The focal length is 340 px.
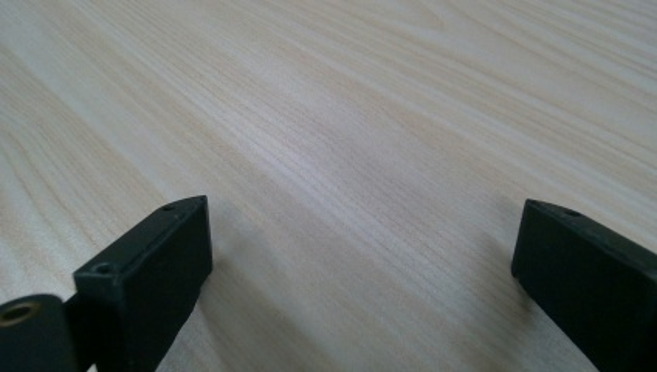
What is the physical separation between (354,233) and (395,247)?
13 millimetres

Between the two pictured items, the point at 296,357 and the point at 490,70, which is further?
the point at 490,70

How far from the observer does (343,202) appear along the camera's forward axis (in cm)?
11.0

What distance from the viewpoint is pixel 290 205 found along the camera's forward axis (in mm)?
109

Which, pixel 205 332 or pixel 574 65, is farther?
pixel 574 65

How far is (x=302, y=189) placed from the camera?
11.2cm

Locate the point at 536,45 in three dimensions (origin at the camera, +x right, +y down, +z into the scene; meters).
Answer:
(0.090, -0.060, 0.144)

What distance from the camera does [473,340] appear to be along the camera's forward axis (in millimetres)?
91

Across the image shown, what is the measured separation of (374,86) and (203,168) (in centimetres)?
7.1

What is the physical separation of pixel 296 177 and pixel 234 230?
0.026 metres

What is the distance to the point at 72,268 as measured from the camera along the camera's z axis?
0.324 feet

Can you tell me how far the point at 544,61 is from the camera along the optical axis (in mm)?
140

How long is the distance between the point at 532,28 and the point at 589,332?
0.448 ft

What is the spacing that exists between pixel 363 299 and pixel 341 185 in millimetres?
37

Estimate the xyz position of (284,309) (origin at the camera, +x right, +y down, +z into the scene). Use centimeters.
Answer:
(-1.2, 3.5, 9.5)

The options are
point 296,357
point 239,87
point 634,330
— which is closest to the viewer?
point 634,330

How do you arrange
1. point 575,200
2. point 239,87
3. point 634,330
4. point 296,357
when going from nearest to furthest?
point 634,330 < point 296,357 < point 575,200 < point 239,87

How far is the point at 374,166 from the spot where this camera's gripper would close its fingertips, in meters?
0.015

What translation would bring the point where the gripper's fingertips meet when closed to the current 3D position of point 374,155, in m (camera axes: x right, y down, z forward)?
(0.007, -0.017, 0.006)

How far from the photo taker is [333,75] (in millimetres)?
135

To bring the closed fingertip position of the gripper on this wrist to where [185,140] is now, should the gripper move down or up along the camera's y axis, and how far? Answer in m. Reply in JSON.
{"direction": "up", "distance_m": 0.023}

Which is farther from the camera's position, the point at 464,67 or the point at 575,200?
the point at 464,67

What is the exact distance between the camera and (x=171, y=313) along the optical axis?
0.067 meters

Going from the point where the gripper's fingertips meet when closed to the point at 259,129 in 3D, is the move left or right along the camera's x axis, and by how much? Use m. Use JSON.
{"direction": "left", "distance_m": 0.034}

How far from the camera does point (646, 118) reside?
0.411 ft

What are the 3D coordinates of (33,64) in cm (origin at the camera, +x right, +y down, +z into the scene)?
(-12.2, -5.0, 13.9)

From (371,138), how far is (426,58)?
49mm
